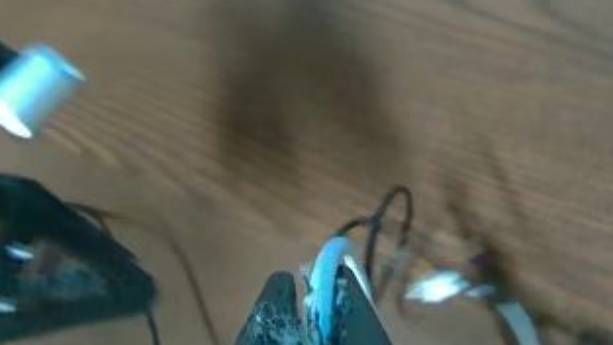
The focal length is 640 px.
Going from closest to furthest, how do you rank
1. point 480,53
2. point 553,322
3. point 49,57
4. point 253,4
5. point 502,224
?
point 49,57 → point 553,322 → point 502,224 → point 480,53 → point 253,4

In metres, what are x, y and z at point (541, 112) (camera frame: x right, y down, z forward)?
(0.172, -0.044, 0.465)

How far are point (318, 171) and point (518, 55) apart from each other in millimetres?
179

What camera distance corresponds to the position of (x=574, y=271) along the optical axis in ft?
1.40

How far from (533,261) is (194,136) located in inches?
11.66

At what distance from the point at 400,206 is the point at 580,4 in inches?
8.19

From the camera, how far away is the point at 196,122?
568 mm

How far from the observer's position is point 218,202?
536mm

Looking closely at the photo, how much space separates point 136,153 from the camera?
58.1 centimetres

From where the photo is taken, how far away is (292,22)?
0.57 m

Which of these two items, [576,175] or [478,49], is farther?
[478,49]

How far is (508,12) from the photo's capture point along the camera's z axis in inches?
19.60

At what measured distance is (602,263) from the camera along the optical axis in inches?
16.68

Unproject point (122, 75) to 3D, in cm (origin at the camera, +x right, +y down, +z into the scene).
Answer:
(-18.2, -9.6, 61.7)

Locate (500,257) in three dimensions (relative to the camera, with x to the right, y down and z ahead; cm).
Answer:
(13.3, 5.7, 44.6)

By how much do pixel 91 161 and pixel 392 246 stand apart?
0.981 ft

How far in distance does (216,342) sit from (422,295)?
6.34 inches

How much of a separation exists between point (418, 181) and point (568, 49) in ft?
0.49

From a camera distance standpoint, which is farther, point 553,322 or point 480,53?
point 480,53

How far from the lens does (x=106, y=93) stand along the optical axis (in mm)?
617

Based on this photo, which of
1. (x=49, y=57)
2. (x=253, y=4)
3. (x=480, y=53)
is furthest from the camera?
(x=253, y=4)

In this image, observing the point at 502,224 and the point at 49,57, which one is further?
the point at 502,224

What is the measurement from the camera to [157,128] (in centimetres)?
58.1
